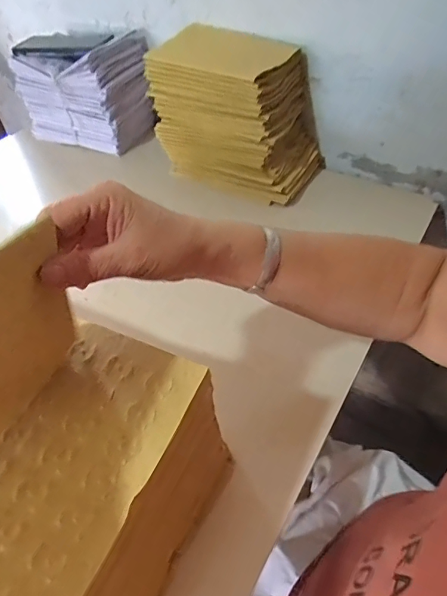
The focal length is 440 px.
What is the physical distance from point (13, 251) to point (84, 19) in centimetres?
76.8

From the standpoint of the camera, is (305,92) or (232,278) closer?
(232,278)

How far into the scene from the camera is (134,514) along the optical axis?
0.269 metres

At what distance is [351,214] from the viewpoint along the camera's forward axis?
76.9 centimetres

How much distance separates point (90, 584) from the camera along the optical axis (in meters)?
0.244

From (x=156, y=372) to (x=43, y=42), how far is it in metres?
0.799

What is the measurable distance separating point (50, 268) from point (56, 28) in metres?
0.821

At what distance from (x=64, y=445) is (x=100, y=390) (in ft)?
0.140

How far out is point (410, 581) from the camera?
26.6 cm

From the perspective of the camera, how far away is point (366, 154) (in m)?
0.727

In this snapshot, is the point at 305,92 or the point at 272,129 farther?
the point at 305,92

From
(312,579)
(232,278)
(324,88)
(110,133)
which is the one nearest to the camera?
(232,278)

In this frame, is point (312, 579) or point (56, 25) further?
point (56, 25)

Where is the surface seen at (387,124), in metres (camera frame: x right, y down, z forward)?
(0.252, -0.266, 0.678)

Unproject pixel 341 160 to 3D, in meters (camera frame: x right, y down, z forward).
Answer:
(0.200, -0.234, 0.749)

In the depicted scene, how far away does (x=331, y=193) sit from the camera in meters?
0.773

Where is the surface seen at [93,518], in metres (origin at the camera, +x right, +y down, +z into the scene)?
(-0.078, 0.132, 0.263)

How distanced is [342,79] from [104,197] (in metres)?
0.525

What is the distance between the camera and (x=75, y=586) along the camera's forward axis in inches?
9.50

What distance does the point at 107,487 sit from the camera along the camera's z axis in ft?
0.898

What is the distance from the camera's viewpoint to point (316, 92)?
0.695 meters

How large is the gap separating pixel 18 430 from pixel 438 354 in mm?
343

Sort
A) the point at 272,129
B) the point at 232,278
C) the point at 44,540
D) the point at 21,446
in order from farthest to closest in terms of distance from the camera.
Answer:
the point at 272,129 > the point at 232,278 > the point at 21,446 > the point at 44,540
